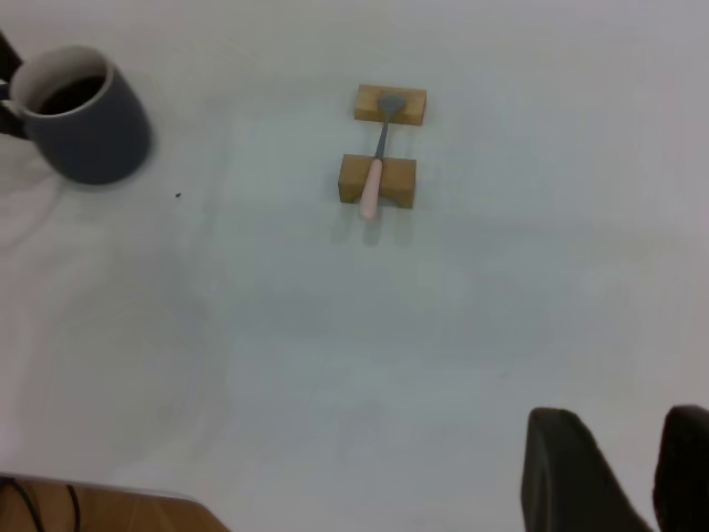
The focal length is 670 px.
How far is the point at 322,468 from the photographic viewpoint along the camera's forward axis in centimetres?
45.8

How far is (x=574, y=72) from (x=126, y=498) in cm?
51.5

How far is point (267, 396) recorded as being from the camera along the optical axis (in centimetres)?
48.6

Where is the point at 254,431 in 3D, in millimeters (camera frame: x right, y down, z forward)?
(-66, 112, 474)

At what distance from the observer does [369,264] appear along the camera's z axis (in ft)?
1.754

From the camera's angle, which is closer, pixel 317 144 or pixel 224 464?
pixel 224 464

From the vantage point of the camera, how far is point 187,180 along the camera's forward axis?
0.587 m

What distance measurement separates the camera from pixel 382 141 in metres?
0.588

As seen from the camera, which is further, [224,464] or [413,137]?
[413,137]

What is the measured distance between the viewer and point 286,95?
2.061 ft

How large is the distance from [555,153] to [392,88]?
0.507 feet

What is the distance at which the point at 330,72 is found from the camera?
2.100ft

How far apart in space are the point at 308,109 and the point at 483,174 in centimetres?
17.2

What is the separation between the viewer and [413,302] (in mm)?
516

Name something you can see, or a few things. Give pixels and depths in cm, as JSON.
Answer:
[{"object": "spoon", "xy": [370, 195], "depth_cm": 52.8}]

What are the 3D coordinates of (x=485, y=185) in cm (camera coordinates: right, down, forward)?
(11.5, -7.2, 56.5)

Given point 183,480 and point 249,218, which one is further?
point 249,218

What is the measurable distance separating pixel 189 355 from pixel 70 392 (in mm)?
89
